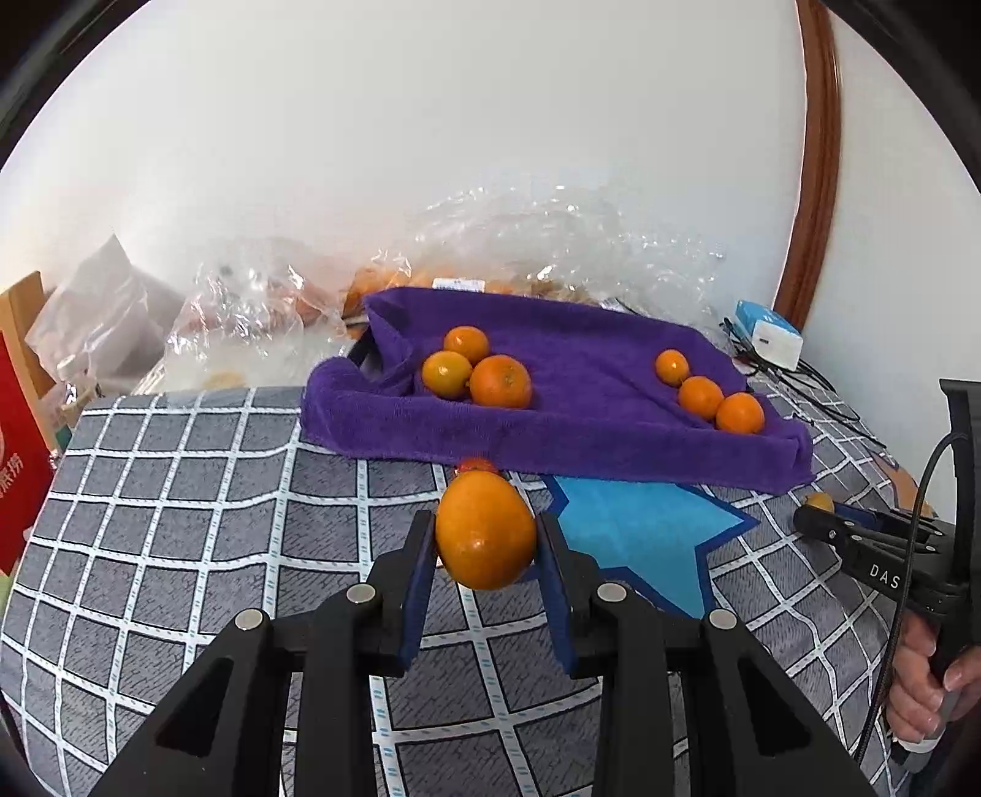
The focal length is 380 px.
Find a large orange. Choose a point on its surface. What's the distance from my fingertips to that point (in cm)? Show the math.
Where the fingertips would meet: at (483, 523), depth ≈ 13.1 cm
Large orange: at (485, 526), depth ≈ 10.2 cm
Ahead = object depth − fingertip depth = 10.2 − 13.1 = -2.9 cm
Right of the fingertips ≈ 0.0 cm
Down from the fingertips ≈ -0.7 cm
Distance = √(ahead² + right² + down²) = √((-2.9)² + 0.0² + (-0.7)²) = 3.0 cm
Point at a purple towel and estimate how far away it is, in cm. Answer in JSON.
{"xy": [379, 422], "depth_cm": 19.5}
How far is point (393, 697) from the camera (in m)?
0.108
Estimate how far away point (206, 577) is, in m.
0.130
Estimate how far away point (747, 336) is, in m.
0.465
